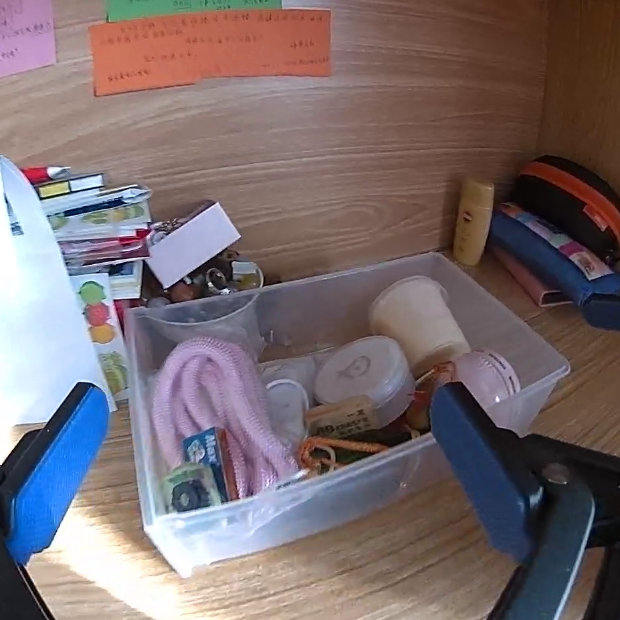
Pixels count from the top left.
Operator: which way does the round lidded tub seen at x=361, y=375 move in the image to get to the yellow bottle seen at x=475, y=221, up or down?
Robot: Up.
Operator: Move the white box seen at x=194, y=245, not the camera: which way, horizontally, gets it centred in the image?
Robot: Right.
Operator: Must the cream cup seen at x=418, y=318 go left or right to be in the horizontal centre of the picture?
Robot: Left.
Operator: Compared with the round lidded tub seen at x=361, y=375, is the yellow bottle seen at x=475, y=221 further right or left in the photo?
Robot: Right.
Operator: As seen in the frame, should the yellow bottle seen at x=475, y=221 be carried up or down to reach the cream cup seen at x=418, y=318?
Robot: Down.
